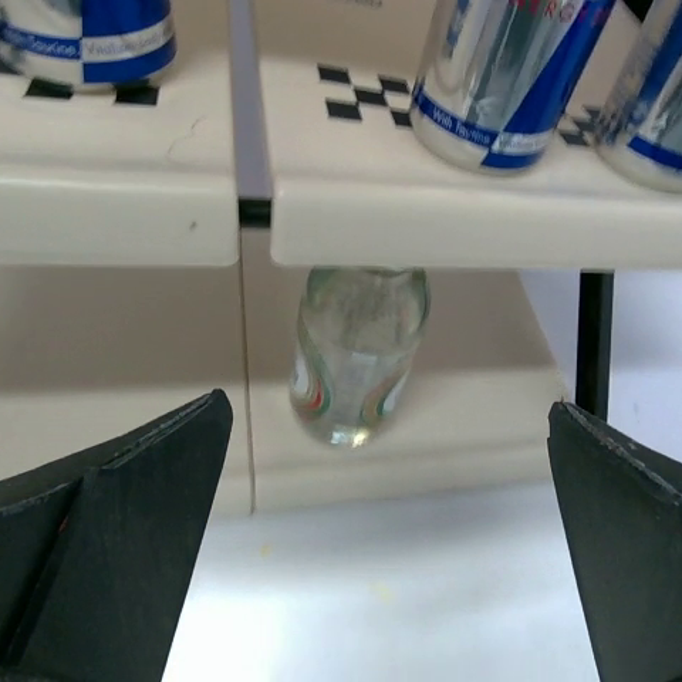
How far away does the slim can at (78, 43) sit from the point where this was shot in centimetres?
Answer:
16.0
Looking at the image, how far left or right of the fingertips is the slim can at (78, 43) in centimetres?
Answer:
left 9.2
